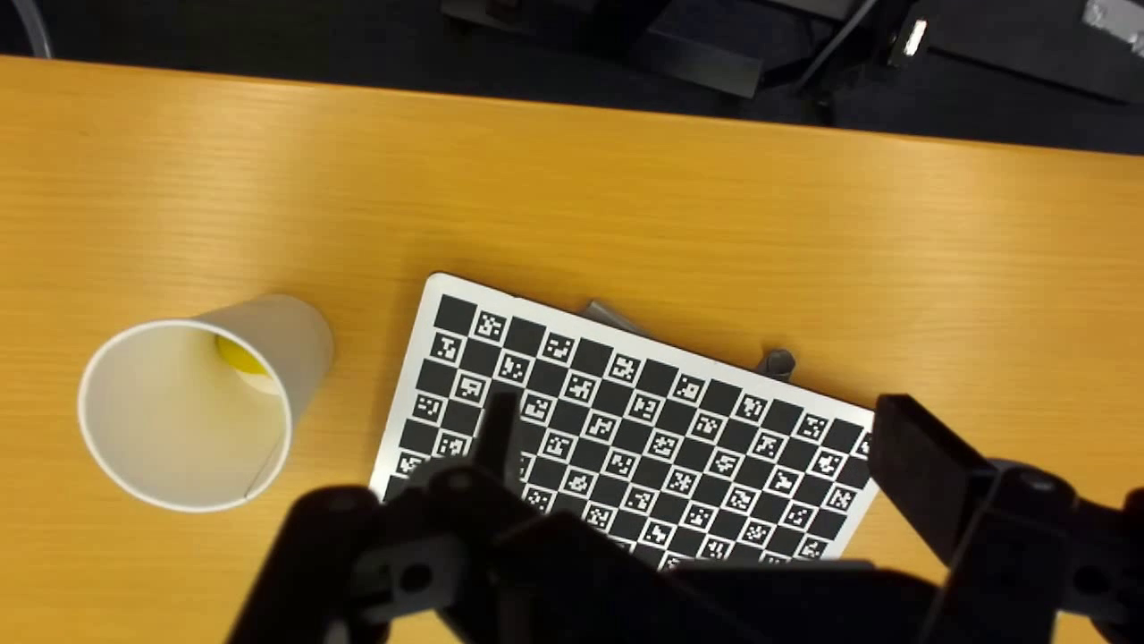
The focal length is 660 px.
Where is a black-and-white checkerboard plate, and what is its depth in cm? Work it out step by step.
Pixel: (701, 457)
Edges: (399, 381), (864, 512)
Span in pixels = sqrt((864 - 399)^2 + (512 - 381)^2) = 483 px
Real span ≈ 29.7 cm
Depth = focal length * real span / span in pixels = 660 * 29.7 / 483 = 40.6 cm
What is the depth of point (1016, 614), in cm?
7.8
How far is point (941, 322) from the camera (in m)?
0.40
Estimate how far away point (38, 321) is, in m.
0.37
